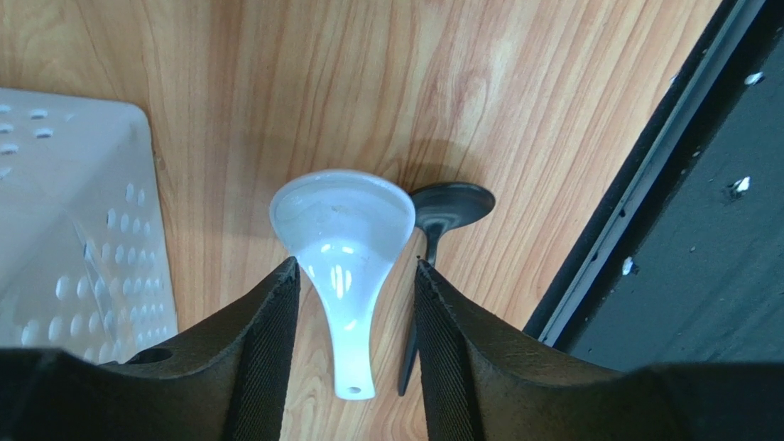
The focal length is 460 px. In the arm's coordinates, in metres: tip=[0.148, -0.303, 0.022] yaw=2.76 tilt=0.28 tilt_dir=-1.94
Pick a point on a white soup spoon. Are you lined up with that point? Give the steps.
White soup spoon: at (340, 238)
Spot straight below the gripper: (356, 273)
Error right in the image ≈ -0.004 m
Error up in the image ≈ 0.017 m
Image right, in the arm's axes = (cos(yaw), sin(yaw)) = (cos(2.76), sin(2.76)) = (-0.928, 0.372)
Image up, in the arm's axes = (-sin(yaw), cos(yaw)) = (-0.372, -0.928)
Move = error right * image right + error up * image up = -0.004 * (-0.928, 0.372) + 0.017 * (-0.372, -0.928) = (-0.003, -0.017) m
Target = tip + move = (0.148, -0.303) + (-0.003, -0.017) = (0.145, -0.320) m
Distance to move = sqrt((-0.003)^2 + (-0.017)^2) = 0.017 m
Lined up (within 0.02 m)? 0.017 < 0.02, so yes
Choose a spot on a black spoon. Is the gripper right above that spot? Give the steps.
Black spoon: at (451, 209)
Spot straight below the gripper: (356, 273)
Error right in the image ≈ 0.030 m
Error up in the image ≈ 0.020 m
Image right, in the arm's axes = (cos(yaw), sin(yaw)) = (cos(2.76), sin(2.76)) = (-0.928, 0.372)
Image up, in the arm's axes = (-sin(yaw), cos(yaw)) = (-0.372, -0.928)
Move = error right * image right + error up * image up = 0.030 * (-0.928, 0.372) + 0.020 * (-0.372, -0.928) = (-0.035, -0.007) m
Target = tip + move = (0.148, -0.303) + (-0.035, -0.007) = (0.113, -0.310) m
Distance to move = sqrt((-0.035)^2 + (-0.007)^2) = 0.036 m
Lined up (within 0.02 m)? 0.036 >= 0.02, so no
